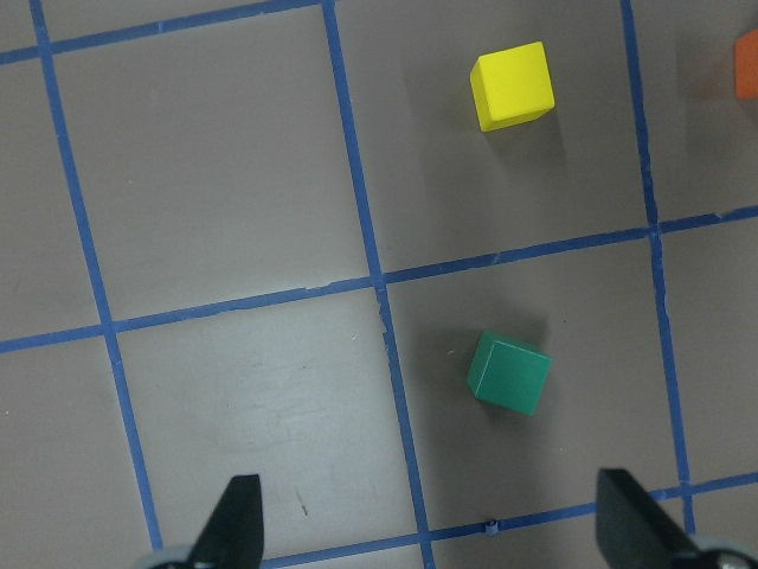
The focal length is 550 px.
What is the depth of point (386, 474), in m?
0.493
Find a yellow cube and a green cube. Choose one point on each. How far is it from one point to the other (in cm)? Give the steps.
Yellow cube: pixel (513, 87), depth ≈ 41.3 cm
Green cube: pixel (511, 376), depth ≈ 43.3 cm
Difference in the image plane ≈ 22.1 cm
Depth difference = 43.3 - 41.3 = 2.0 cm
Straight-line distance = sqrt(difference in the image plane^2 + depth difference^2) = sqrt(22.1^2 + 2.0^2) = 22.2 cm
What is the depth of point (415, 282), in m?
0.476
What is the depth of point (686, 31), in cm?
45.6
